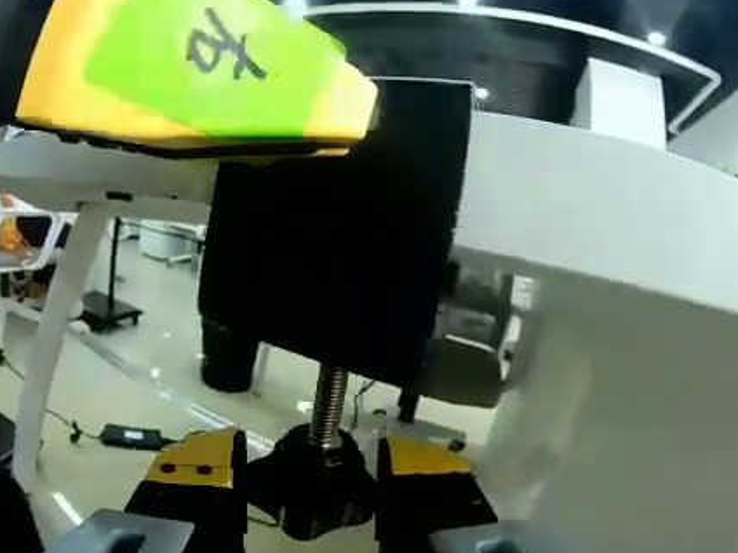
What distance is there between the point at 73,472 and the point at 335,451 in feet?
3.312

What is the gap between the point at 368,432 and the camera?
3.850 ft

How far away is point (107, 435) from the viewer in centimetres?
79.4

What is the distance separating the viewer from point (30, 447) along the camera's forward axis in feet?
1.506

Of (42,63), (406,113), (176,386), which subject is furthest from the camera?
(176,386)

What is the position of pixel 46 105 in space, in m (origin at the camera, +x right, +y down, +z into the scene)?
(-0.040, -0.022, 0.029)

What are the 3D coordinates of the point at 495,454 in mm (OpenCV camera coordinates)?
(357, 485, 880)

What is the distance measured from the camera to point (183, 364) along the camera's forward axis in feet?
4.843

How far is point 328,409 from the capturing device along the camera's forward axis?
0.092 metres

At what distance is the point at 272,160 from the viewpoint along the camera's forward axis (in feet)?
0.210

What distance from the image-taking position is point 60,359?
1095 mm

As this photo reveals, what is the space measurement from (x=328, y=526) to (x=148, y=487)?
0.151 ft

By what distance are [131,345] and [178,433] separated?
74.1cm

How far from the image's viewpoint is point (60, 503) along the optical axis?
49.2cm

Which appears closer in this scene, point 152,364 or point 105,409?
point 105,409

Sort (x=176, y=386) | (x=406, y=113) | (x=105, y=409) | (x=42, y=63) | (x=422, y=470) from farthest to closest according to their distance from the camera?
(x=176, y=386)
(x=105, y=409)
(x=422, y=470)
(x=406, y=113)
(x=42, y=63)

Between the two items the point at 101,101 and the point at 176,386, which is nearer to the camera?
the point at 101,101

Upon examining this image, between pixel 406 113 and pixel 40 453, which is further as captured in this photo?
pixel 40 453

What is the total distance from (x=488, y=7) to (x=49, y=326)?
3.320 metres

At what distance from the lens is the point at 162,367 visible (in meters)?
1.380

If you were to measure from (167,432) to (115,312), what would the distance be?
3.250ft

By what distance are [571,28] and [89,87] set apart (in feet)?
10.909

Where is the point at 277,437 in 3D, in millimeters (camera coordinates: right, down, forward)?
(-295, 553, 1138)
